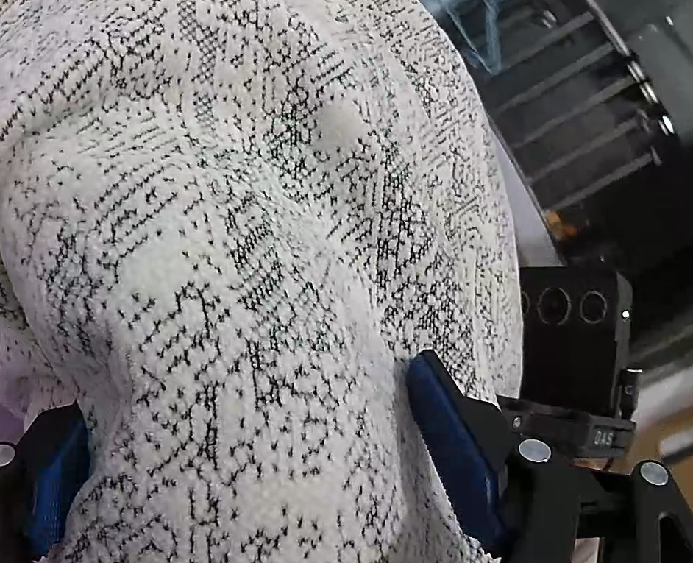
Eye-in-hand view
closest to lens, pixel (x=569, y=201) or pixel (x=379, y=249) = pixel (x=379, y=249)
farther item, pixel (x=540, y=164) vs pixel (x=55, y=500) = pixel (x=540, y=164)
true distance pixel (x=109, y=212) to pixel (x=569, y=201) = 173.6 cm
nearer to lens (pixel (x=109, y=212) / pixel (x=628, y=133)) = pixel (x=109, y=212)
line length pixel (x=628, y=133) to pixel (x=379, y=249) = 171.7 cm
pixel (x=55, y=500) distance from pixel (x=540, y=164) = 174.2 cm
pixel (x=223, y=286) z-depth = 7.9 cm
